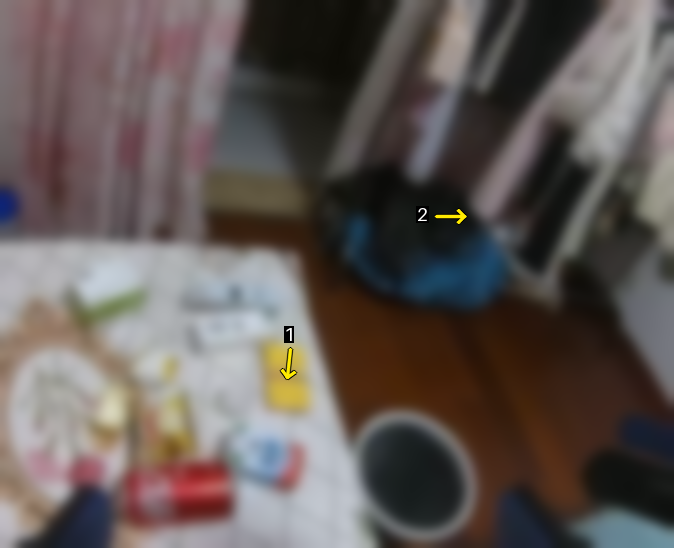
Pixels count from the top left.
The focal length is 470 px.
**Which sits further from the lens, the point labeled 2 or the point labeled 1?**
the point labeled 2

